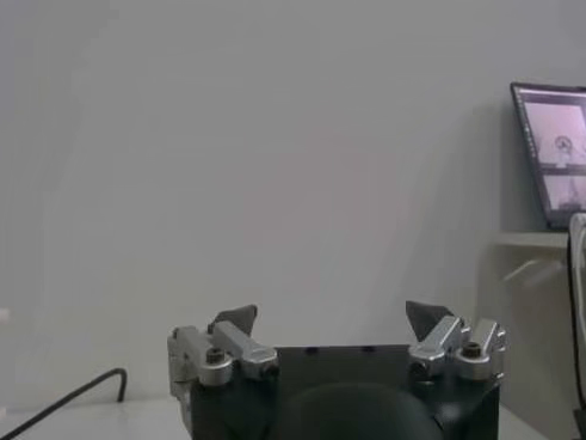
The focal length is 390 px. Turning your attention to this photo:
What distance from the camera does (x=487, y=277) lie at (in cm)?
63.8

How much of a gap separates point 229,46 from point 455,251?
477 millimetres

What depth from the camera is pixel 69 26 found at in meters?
0.559

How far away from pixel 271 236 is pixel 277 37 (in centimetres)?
30.1

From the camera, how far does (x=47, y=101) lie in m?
0.553

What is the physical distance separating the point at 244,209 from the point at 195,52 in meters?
0.238

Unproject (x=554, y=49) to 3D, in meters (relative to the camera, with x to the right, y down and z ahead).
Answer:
(0.474, -0.308, 0.678)

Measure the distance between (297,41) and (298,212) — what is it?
0.262m

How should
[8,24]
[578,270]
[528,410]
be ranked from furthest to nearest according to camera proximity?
[528,410]
[8,24]
[578,270]

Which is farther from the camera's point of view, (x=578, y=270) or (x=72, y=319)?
(x=72, y=319)

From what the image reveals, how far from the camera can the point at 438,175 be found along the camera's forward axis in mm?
634

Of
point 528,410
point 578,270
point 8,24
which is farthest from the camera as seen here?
point 528,410

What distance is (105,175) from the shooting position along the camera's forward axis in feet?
1.845

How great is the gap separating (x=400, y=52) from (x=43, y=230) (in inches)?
23.26

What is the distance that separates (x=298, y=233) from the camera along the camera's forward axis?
23.63 inches

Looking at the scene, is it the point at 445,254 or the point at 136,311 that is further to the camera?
the point at 445,254

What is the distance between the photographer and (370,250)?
0.615m

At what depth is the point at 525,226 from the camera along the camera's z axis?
65.1 centimetres

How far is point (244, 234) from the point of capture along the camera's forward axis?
0.588 m

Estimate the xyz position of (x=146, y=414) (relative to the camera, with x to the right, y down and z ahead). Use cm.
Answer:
(-18.8, 25.0, 51.4)

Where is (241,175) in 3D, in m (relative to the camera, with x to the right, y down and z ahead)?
(-0.075, -0.066, 0.590)

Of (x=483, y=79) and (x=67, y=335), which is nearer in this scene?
(x=67, y=335)

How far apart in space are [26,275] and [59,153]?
168mm
